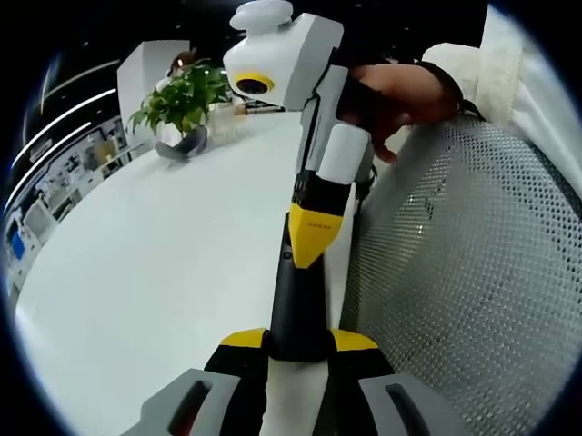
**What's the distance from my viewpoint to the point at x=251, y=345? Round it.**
Roughly 8 centimeters.

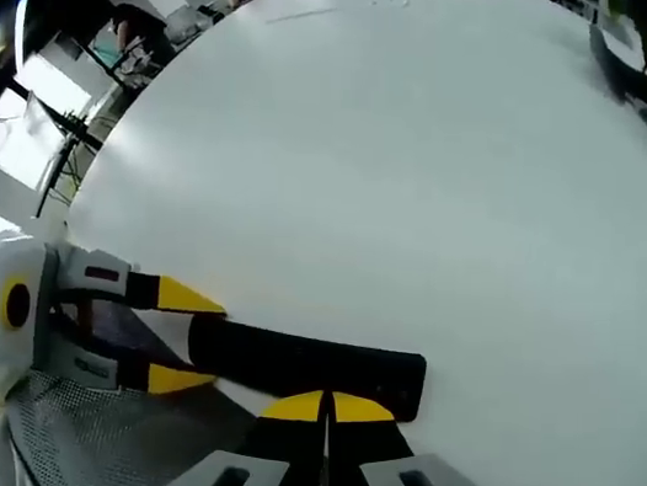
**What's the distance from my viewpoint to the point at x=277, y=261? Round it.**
Roughly 17 centimeters.

